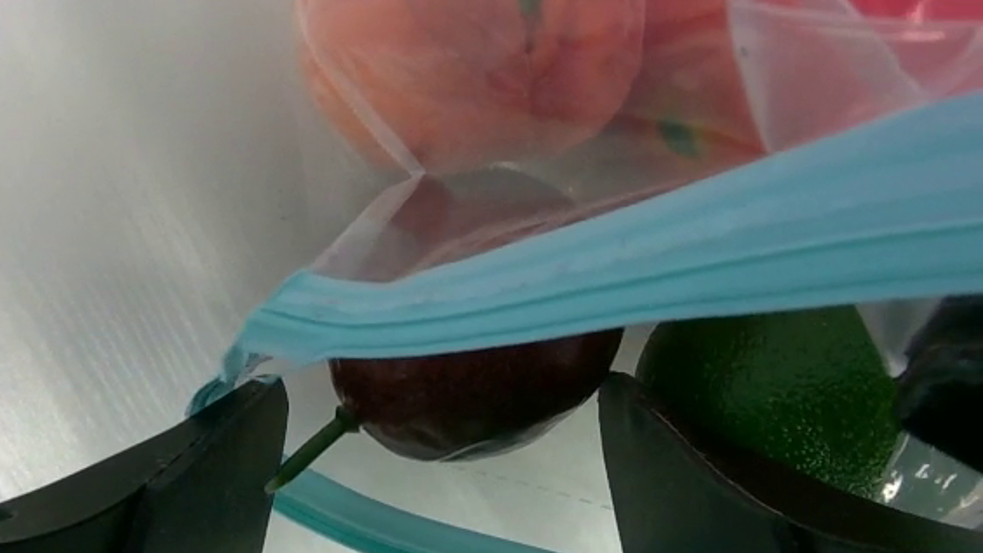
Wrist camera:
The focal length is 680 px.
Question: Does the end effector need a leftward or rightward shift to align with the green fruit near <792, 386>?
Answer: right

